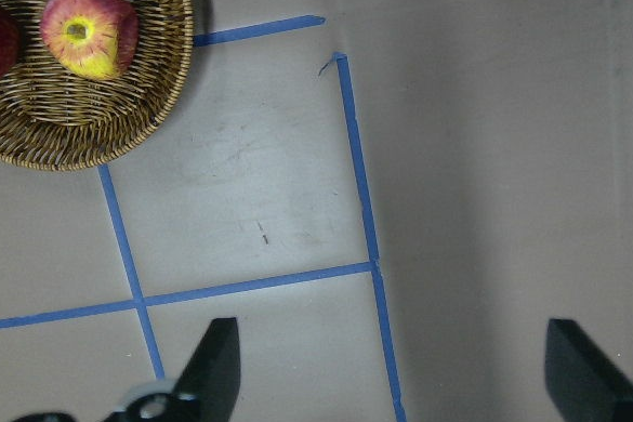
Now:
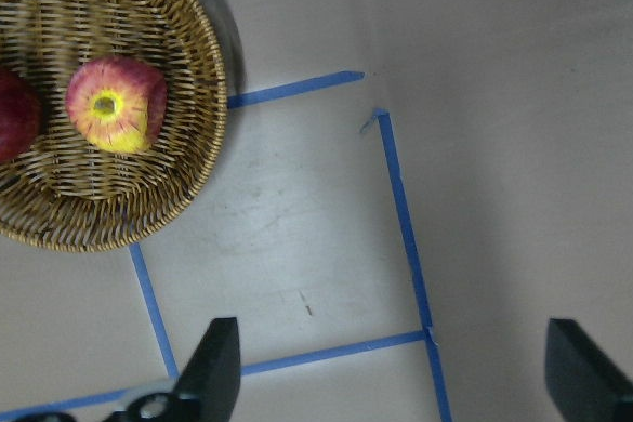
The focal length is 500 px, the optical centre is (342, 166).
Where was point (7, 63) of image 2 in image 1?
out of view
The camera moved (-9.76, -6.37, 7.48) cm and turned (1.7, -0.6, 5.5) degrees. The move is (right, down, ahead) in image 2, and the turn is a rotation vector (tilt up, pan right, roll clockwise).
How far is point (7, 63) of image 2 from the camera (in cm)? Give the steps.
Match in image 1: out of view, so can't triangulate
Estimated depth: about 34.1 cm
